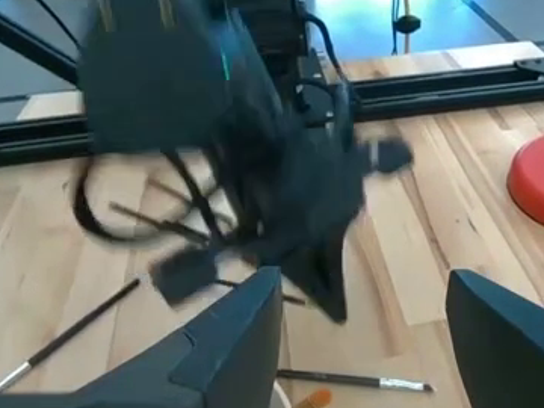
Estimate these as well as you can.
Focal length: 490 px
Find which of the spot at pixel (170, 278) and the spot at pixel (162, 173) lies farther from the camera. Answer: The spot at pixel (162, 173), it's more distant.
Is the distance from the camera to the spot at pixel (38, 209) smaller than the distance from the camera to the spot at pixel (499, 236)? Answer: No
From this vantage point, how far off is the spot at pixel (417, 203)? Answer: 48 cm.
